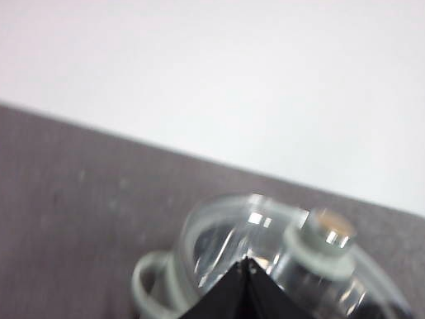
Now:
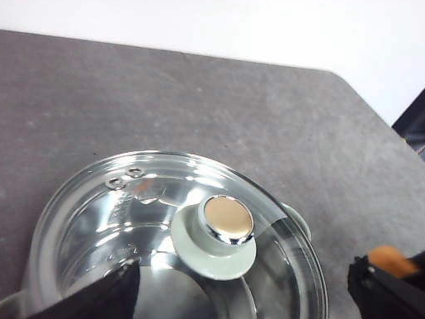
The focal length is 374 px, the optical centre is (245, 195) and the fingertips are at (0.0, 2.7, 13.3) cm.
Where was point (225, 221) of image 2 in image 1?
[332, 224]
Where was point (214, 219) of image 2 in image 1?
[324, 224]
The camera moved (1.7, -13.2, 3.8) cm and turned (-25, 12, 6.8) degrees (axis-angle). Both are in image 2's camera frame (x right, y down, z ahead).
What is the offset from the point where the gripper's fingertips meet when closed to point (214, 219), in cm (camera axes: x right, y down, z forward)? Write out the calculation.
Same point in image 1: (324, 224)
Lens distortion: small
Without the rotation = (324, 224) rotated by (25, -12, -6.8) degrees = (239, 50)
Disparity in y = 50 - 219 = -169 px
Pixels from centre = 50 - 195 = -145 px
Depth = (focal length * move down - pixels from centre * move ahead) / disparity = (374 * (-13.2) - (-145) * 3.8) / (-169) = (-4936.8 - (-551)) / (-169) = -4385.8 / (-169) = 26.0 cm
Right of the camera = (x - centre x) * depth / focal length = (214 - 245) * 26.0 / 374 = -2.2 cm
Down from the camera = (y - centre y) * depth / focal length = (219 - 195) * 26.0 / 374 = 1.7 cm
Offset = (right, down, depth) - fingertips = (-2.2, 1.7, 26.0) - (0.0, 2.7, 13.3) = (-2.2, -1.0, 12.7) cm
Between the fingers? no
